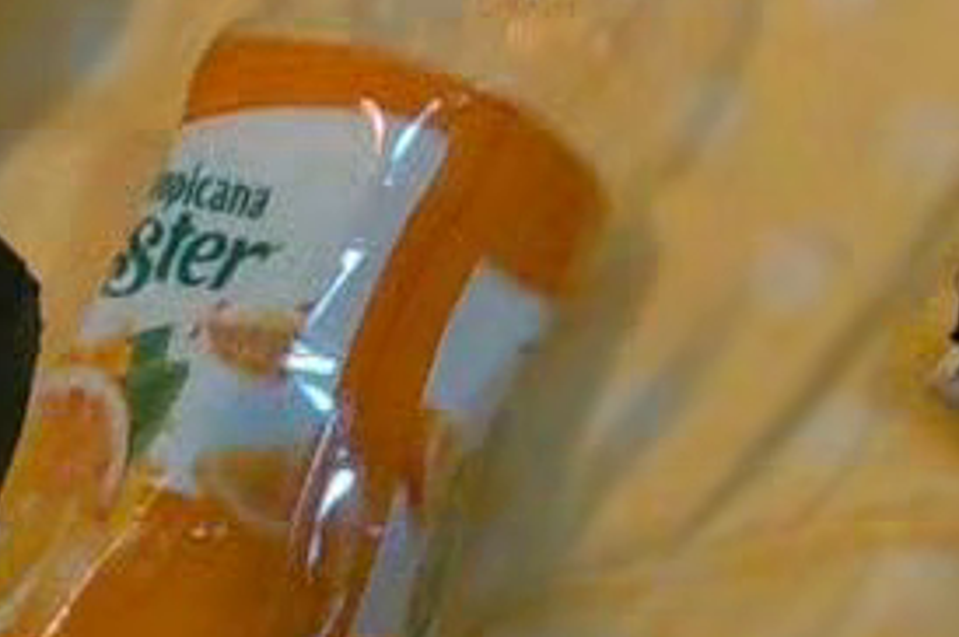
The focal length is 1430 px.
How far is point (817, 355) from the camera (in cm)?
18.8
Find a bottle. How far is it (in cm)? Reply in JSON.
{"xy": [481, 43], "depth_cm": 19.9}
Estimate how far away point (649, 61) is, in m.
0.199
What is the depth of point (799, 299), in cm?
19.0
